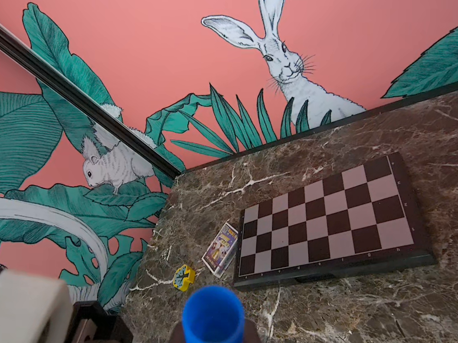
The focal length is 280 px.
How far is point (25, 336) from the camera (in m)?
0.082
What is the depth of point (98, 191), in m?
0.797
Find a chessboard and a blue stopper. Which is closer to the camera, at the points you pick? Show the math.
Chessboard: at (345, 227), depth ≈ 38.3 cm
Blue stopper: at (212, 316), depth ≈ 7.6 cm
Compare the depths: 7.6 < 38.3
Closer: blue stopper
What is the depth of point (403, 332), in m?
0.304
